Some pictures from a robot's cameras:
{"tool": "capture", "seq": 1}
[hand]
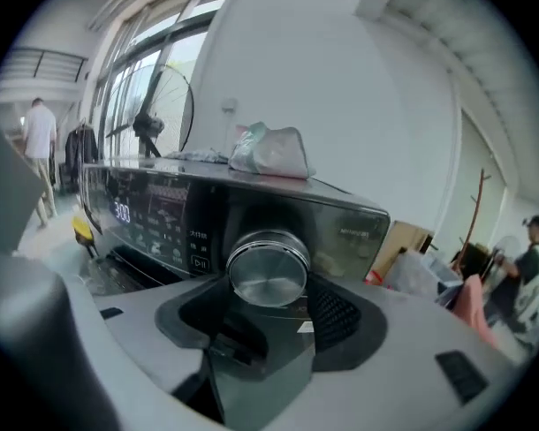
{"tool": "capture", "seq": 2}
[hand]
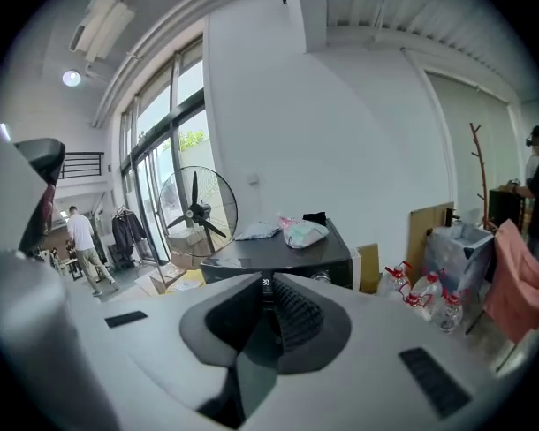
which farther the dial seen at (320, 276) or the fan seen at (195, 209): the fan
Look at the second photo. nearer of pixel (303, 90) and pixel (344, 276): pixel (344, 276)
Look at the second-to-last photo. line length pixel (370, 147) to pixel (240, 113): 0.953 meters
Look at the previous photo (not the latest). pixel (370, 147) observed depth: 0.744 meters
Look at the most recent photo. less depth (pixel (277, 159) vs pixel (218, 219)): pixel (277, 159)
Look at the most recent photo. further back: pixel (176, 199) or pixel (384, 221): pixel (176, 199)
